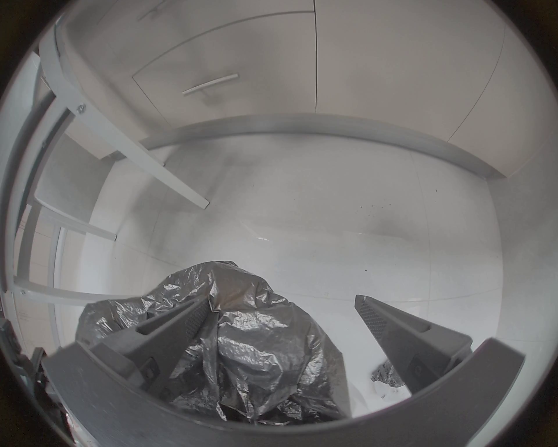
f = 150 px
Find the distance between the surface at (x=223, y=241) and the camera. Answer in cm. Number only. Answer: 35.4
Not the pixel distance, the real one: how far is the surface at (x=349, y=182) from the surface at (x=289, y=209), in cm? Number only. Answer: 17.0
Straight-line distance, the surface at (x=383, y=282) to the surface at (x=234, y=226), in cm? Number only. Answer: 36.9
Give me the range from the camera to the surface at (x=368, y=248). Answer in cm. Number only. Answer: 30.2
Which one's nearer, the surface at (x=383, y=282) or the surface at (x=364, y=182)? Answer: surface at (x=383, y=282)
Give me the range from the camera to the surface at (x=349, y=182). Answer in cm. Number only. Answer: 35.5
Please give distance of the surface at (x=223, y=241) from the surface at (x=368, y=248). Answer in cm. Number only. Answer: 33.8
